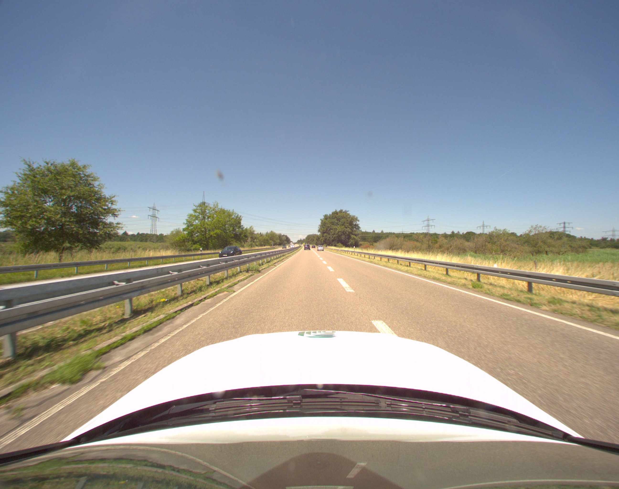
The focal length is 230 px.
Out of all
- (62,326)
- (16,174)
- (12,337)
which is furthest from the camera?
(16,174)

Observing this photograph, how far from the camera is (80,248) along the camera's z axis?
24.8m

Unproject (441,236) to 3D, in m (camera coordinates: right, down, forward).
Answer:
(32.73, -1.80, 59.49)

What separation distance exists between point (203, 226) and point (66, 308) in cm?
5279

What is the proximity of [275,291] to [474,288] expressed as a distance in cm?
666

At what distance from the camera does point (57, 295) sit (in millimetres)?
4006

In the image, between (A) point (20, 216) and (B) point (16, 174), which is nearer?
(A) point (20, 216)

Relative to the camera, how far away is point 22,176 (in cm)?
1987

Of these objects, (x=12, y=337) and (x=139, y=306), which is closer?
(x=12, y=337)

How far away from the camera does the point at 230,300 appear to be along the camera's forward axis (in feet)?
21.2

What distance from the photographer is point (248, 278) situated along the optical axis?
11013 mm

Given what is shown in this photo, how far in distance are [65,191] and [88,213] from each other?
99.6 inches

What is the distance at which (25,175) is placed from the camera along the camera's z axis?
65.8 ft

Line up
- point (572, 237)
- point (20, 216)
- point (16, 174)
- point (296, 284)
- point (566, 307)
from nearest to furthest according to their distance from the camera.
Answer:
point (566, 307) → point (296, 284) → point (20, 216) → point (16, 174) → point (572, 237)

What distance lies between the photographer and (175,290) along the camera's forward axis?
7941mm

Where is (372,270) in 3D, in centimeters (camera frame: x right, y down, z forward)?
(341, 159, 1339)

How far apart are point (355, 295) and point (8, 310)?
6.50 metres

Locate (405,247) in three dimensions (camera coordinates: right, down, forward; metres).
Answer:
(20.78, 1.09, 52.31)

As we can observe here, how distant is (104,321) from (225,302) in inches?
93.2

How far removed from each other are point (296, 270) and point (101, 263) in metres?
13.3

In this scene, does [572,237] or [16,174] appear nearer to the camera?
[16,174]

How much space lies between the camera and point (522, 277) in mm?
6751

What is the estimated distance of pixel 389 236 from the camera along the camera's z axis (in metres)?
57.9
